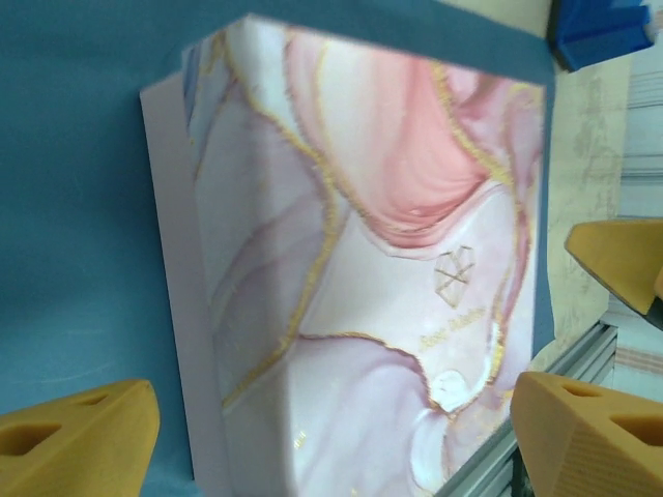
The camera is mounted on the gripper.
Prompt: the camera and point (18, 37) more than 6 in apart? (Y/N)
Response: N

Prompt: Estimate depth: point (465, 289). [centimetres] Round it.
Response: I'd estimate 15 cm.

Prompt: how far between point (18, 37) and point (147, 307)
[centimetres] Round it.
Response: The distance is about 9 cm.

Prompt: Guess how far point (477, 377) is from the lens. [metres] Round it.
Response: 0.16 m or so.

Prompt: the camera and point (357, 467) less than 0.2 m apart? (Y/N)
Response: Y

